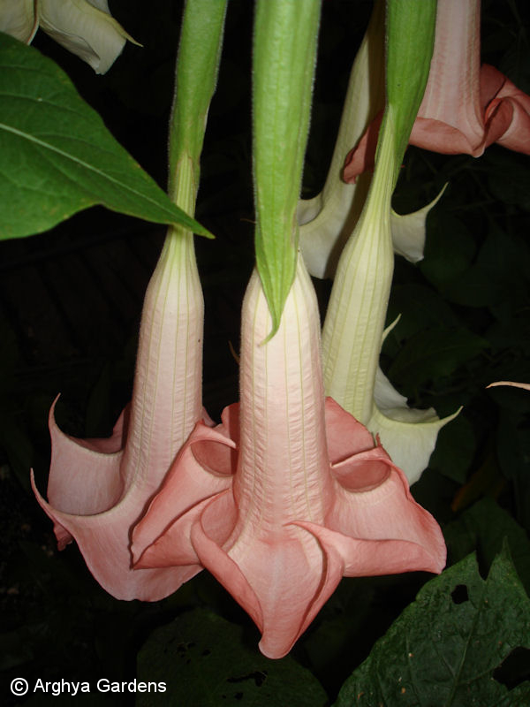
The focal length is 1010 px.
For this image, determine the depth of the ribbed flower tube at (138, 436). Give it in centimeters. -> about 48.0 cm
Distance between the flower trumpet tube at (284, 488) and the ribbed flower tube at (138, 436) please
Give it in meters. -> about 0.084 m
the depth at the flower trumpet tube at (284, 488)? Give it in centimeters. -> about 43.6 cm
